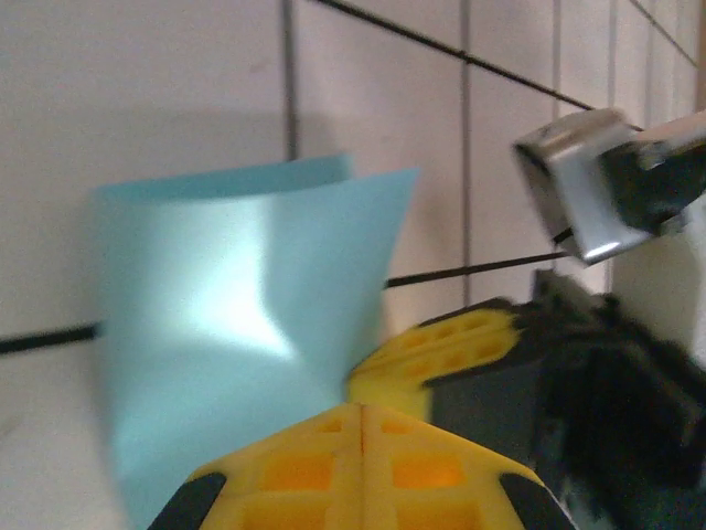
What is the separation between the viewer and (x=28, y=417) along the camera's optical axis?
0.098 metres

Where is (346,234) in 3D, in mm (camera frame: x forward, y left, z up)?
(158, 1, 12)

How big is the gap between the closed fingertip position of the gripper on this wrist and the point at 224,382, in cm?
5.3

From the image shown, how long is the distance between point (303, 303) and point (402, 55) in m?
0.107

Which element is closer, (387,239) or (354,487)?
(354,487)

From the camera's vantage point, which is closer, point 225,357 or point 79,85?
point 79,85

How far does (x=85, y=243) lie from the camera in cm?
10.3

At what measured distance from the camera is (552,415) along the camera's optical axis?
0.137 metres

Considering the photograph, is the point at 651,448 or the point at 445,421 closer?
the point at 651,448

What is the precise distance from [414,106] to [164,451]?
15.3 centimetres

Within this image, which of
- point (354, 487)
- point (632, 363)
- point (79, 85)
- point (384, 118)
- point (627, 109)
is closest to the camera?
point (354, 487)

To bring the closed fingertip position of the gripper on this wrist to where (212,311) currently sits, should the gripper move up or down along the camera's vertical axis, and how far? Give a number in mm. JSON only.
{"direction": "up", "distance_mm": 21}

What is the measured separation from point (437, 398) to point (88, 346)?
0.325ft

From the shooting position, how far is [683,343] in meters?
0.128

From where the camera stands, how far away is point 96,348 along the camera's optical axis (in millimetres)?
106

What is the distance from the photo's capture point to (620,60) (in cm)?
34.5

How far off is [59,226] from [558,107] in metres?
0.279

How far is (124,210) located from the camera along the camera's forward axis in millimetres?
108

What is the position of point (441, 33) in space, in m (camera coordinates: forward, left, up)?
(0.190, -0.040, 0.102)

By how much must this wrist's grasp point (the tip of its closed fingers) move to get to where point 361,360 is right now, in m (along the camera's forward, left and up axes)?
(0.074, -0.003, -0.001)

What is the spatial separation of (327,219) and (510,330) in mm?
74

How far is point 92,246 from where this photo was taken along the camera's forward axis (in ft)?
0.342

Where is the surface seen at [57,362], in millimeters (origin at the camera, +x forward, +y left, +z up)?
(101, 68, -22)

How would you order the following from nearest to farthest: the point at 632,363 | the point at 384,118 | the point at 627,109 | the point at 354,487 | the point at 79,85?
1. the point at 354,487
2. the point at 79,85
3. the point at 632,363
4. the point at 384,118
5. the point at 627,109

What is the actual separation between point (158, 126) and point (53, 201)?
3.1 centimetres

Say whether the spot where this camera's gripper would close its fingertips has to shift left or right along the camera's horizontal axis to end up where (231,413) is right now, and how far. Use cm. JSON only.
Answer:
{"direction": "left", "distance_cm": 3.8}

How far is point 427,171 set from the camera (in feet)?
0.617
